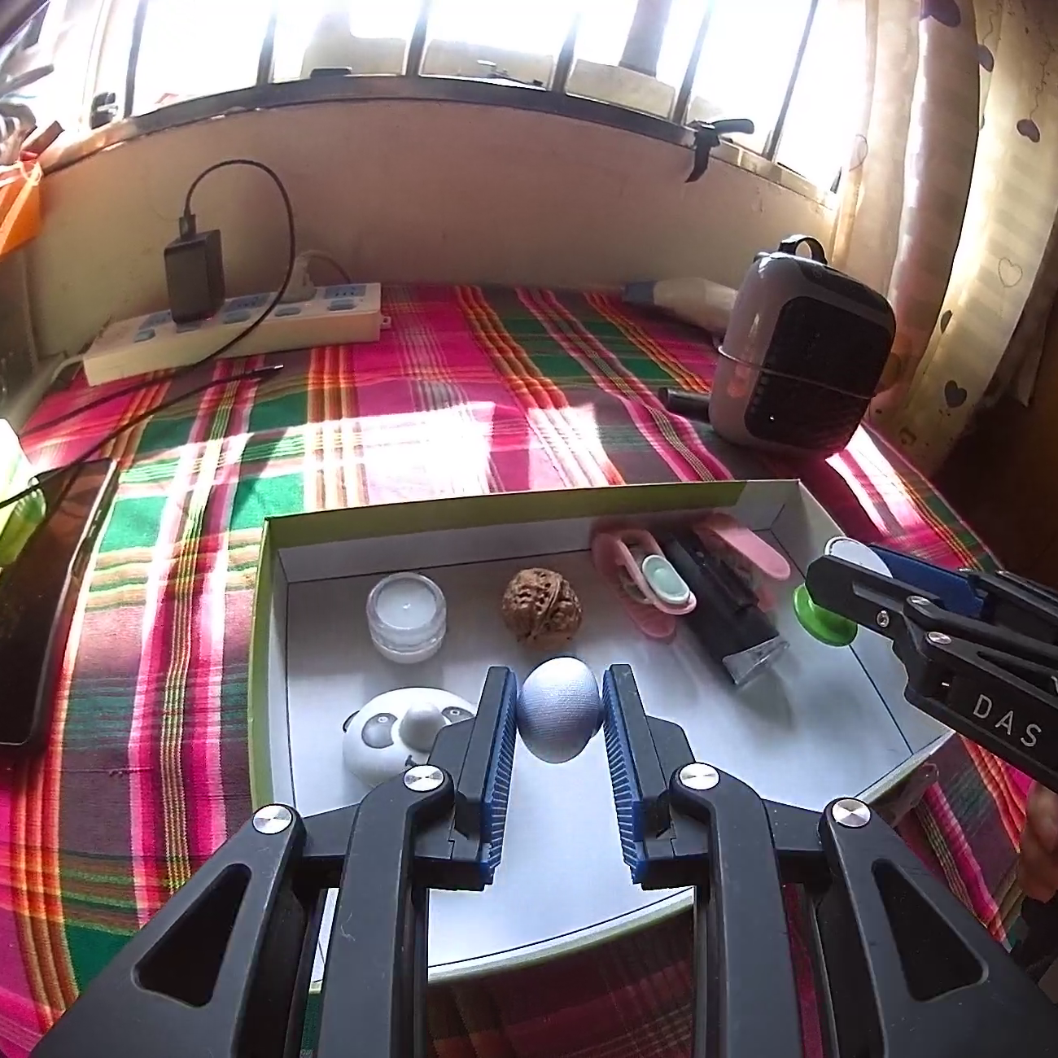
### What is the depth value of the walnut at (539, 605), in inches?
6.5 inches

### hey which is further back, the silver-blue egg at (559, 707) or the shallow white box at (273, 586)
the shallow white box

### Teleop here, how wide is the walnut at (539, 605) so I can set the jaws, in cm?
2.6 centimeters

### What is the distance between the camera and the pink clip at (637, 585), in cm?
18.8 centimeters

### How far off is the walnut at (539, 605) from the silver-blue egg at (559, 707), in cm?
6.0 centimeters

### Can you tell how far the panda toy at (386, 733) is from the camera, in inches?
4.9 inches

